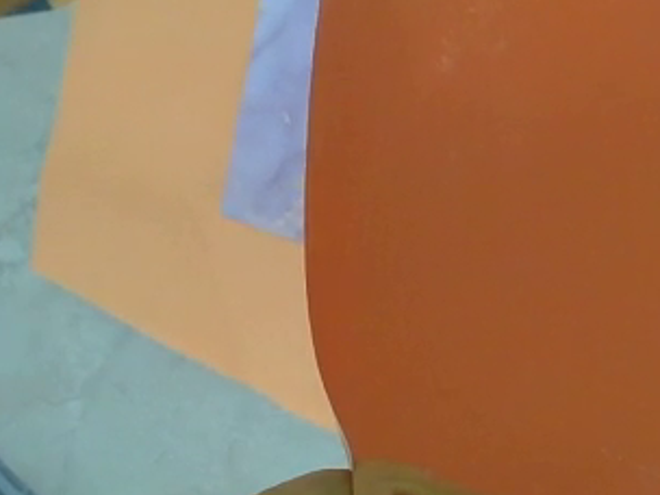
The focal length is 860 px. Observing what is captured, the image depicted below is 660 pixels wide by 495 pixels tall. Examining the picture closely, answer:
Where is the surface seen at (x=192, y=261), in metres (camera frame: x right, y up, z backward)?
(-0.058, -0.006, -0.362)

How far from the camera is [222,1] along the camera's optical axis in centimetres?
35.1

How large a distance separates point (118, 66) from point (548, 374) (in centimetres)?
27.9

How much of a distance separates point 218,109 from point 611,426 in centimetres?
21.2

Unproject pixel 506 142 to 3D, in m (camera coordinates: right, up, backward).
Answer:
(0.043, 0.026, -0.205)

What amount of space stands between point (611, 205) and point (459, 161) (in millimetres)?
38

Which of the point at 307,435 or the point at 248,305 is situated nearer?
the point at 307,435

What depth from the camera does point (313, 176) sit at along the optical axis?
22.3 centimetres

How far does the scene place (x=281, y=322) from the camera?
323 millimetres

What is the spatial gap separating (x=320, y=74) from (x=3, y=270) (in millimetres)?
333

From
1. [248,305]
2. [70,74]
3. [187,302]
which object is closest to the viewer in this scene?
[248,305]

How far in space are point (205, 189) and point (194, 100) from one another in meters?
0.039

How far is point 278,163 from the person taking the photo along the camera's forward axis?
0.223 metres

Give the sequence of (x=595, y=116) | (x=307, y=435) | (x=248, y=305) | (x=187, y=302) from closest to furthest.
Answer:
(x=595, y=116) → (x=307, y=435) → (x=248, y=305) → (x=187, y=302)

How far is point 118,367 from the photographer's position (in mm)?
402

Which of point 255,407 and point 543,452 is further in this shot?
point 255,407

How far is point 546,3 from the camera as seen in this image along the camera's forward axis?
0.656 ft

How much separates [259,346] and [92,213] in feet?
0.450

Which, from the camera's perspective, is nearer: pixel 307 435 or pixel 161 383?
pixel 307 435

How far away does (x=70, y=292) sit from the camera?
0.435 meters

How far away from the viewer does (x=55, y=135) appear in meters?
0.450

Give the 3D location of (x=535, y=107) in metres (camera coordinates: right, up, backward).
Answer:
(0.049, 0.034, -0.203)

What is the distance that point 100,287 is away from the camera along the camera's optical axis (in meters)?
0.414
